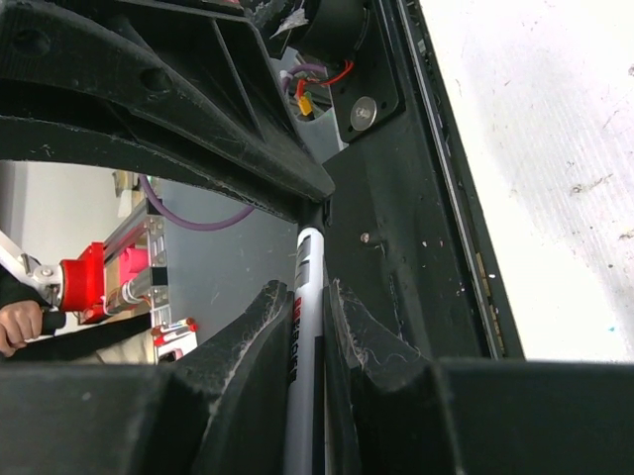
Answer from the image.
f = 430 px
Query: Please report the distance between the lens and the spot at (x=380, y=341).
Result: 9 cm.
Query: how far away is the spot at (x=263, y=135) from the camera in this shot
Result: 16 cm.
Query: Which is nearer in depth, the spot at (x=325, y=121) or the spot at (x=3, y=45)?
Result: The spot at (x=3, y=45).
Query: Given the spot at (x=73, y=293) and the spot at (x=489, y=53), return the one farther from the camera.
Result: The spot at (x=73, y=293).
